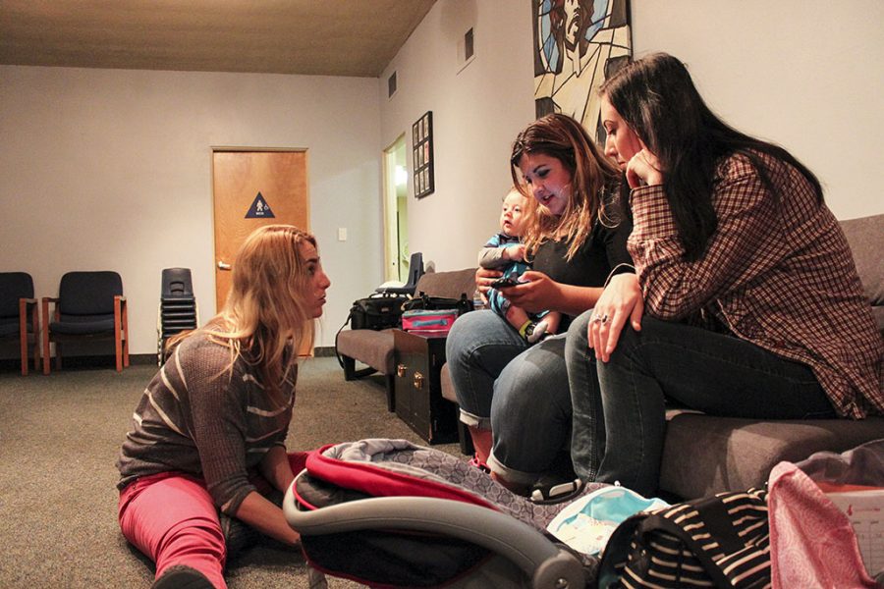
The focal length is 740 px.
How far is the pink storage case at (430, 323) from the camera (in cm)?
327.9
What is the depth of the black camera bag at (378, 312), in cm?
489.1
